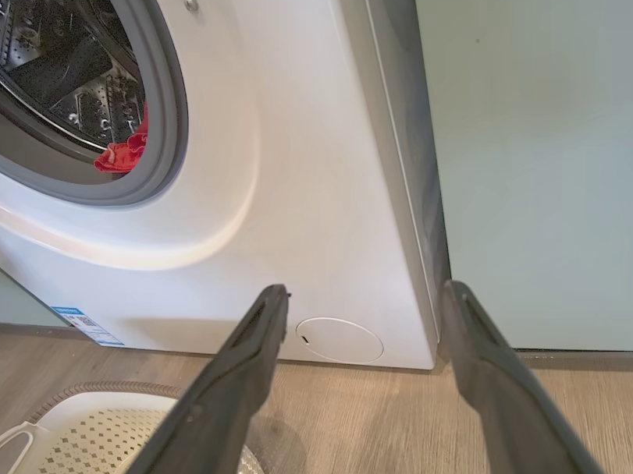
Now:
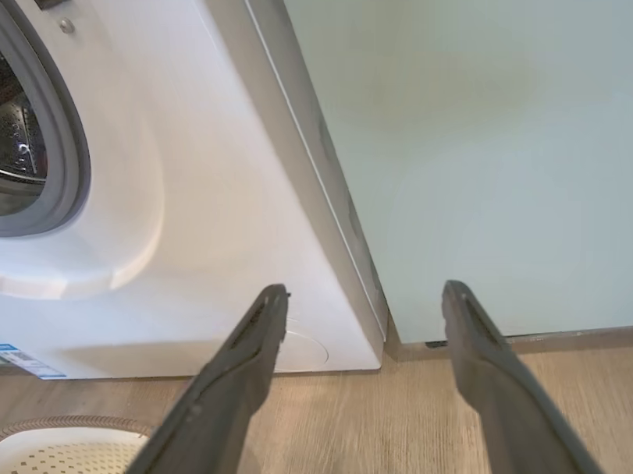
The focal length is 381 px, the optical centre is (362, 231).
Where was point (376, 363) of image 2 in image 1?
[430, 364]
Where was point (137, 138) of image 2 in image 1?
[239, 119]
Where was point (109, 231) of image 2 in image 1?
[192, 207]
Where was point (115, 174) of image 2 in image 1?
[210, 152]
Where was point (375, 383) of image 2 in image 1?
[426, 384]
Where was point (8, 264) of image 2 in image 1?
[90, 232]
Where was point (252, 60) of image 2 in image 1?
[369, 48]
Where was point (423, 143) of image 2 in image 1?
[526, 141]
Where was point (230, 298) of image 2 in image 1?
[298, 284]
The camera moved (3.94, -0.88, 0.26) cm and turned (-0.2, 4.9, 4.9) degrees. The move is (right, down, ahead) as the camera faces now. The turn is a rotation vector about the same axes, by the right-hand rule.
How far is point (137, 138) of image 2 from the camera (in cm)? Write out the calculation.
Match in image 1: (239, 119)
Lens distortion: small
Corrected for the turn = (239, 119) rotated by (0.2, -4.9, -4.9) degrees = (192, 127)
Shift in x = 192 - 137 = 55 px
Pixels from centre = 192 - 362 = -170 px
Depth = (focal length * move right - pixels from centre * move ahead) / shift = (381 * 3.94 - (-170) * 0.26) / 55 = (1501.14 - (-44.2)) / 55 = 1545.34 / 55 = 28.1 cm
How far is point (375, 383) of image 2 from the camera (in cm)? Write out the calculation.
Match in image 1: (426, 384)
Lens distortion: small
Corrected for the turn = (426, 384) rotated by (0.2, -4.9, -4.9) degrees = (405, 376)
Shift in x = 405 - 375 = 30 px
Pixels from centre = 405 - 362 = 43 px
Depth = (focal length * move right - pixels from centre * move ahead) / shift = (381 * 3.94 - 43 * 0.26) / 30 = (1501.14 - 11.18) / 30 = 1489.96 / 30 = 49.7 cm
